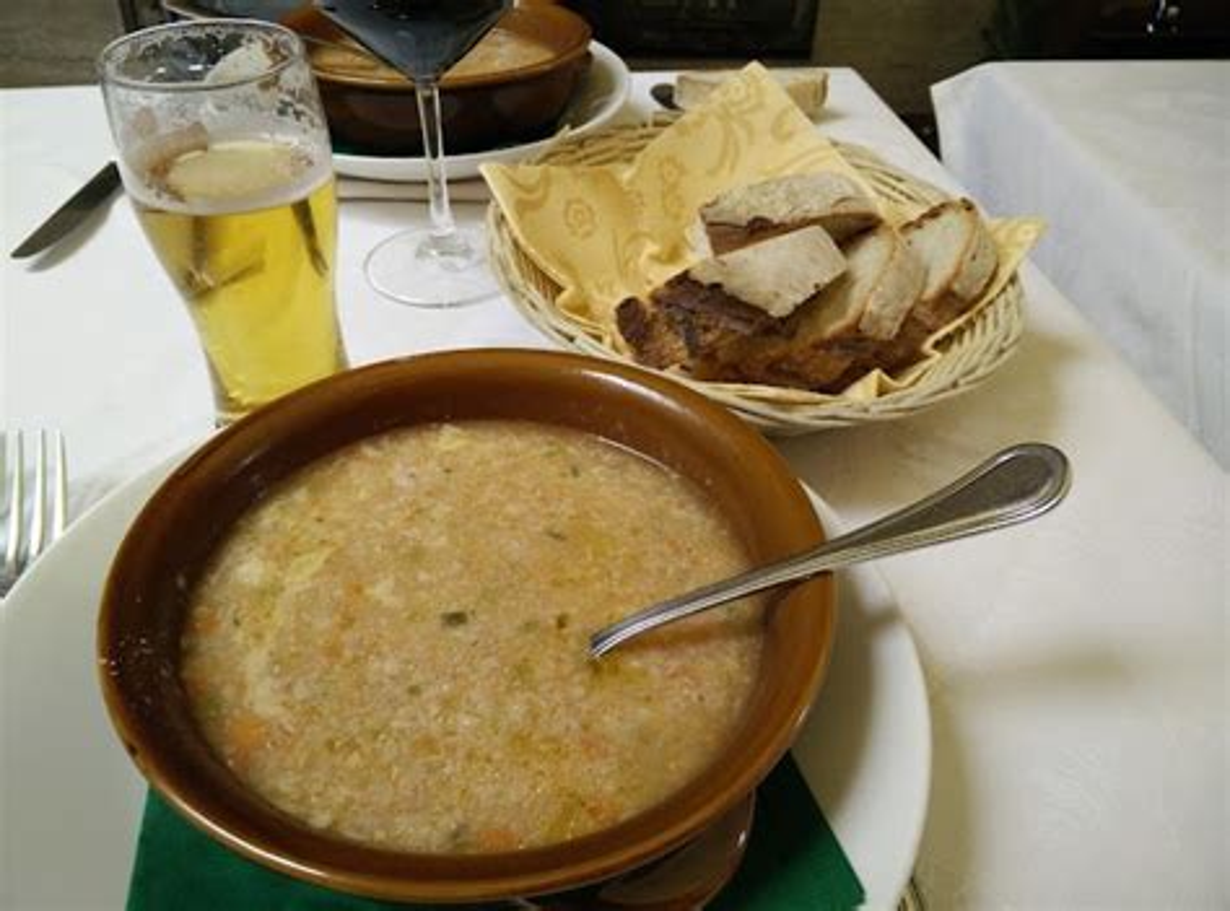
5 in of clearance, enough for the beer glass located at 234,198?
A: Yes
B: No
A: Yes
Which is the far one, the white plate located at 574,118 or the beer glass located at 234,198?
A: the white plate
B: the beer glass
A: the white plate
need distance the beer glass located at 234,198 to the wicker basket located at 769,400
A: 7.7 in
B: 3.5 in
A: 7.7 in
